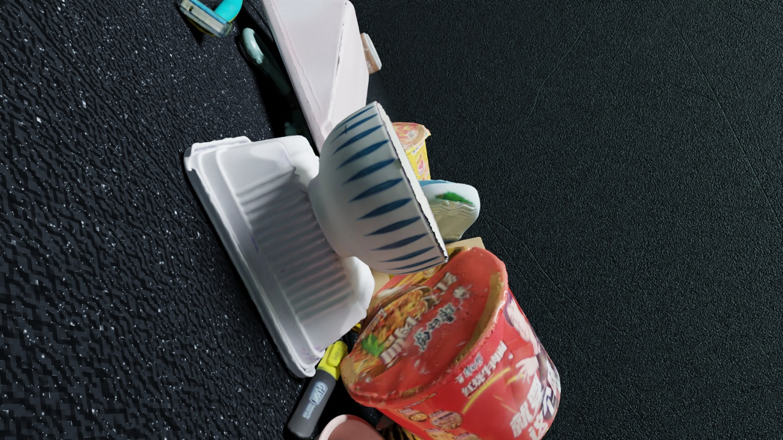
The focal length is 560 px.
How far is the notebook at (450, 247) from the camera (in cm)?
65.3
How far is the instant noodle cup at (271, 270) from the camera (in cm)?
41.5
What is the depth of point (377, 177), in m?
0.34
